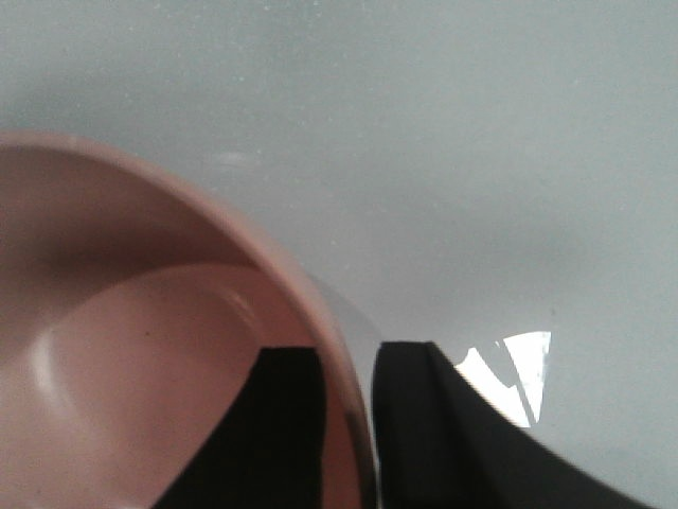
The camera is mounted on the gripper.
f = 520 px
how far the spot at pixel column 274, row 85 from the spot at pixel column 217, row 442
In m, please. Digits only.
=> 0.107
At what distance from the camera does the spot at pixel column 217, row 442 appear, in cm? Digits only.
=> 7.7
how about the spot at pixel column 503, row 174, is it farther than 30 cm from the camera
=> nope
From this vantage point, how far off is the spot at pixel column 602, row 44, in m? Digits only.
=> 0.146
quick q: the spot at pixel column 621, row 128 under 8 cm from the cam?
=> nope
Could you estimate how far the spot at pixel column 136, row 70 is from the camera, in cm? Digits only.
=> 15.3
